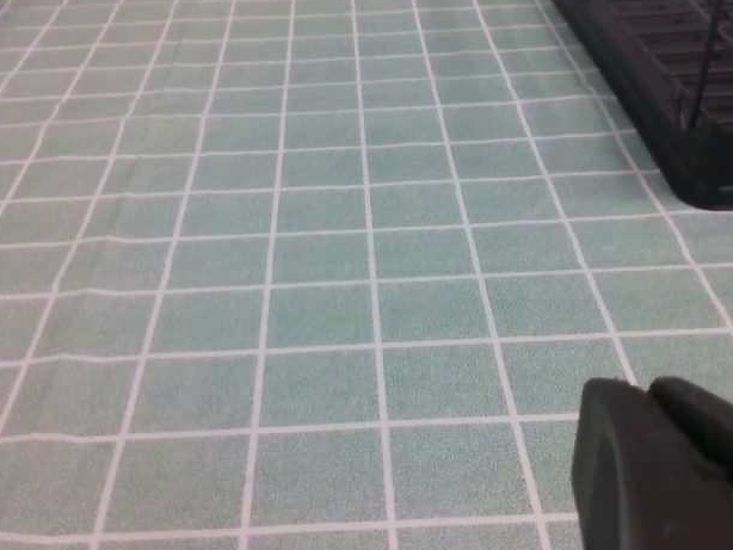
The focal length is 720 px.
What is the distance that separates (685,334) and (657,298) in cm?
2.2

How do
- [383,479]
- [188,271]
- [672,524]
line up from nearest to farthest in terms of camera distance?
1. [672,524]
2. [383,479]
3. [188,271]

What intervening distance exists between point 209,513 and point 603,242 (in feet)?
0.669

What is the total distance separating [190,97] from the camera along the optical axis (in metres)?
0.490

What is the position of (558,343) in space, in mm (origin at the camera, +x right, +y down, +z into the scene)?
(78, 28, 295)

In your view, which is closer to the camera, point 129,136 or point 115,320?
point 115,320

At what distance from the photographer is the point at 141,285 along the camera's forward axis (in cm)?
34.7

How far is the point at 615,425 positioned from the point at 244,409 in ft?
0.679

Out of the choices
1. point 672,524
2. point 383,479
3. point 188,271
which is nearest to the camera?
point 672,524

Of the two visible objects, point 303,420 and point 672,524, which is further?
point 303,420

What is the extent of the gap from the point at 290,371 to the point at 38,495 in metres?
0.101

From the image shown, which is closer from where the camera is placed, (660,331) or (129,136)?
(660,331)

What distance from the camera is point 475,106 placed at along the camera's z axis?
0.437 meters

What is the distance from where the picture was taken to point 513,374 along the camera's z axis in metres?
0.284

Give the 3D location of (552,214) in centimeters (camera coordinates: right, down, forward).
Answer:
(8.9, -2.9, 35.1)

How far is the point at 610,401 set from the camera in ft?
0.339

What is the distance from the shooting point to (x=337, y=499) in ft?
0.821

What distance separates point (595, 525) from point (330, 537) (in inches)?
7.27

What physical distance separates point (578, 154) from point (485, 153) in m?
0.050

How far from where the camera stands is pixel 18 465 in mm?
275

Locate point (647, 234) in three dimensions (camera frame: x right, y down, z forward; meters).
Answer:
(0.127, -0.018, 0.331)

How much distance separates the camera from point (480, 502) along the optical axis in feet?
0.807

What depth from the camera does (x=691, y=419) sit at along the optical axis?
0.321 ft
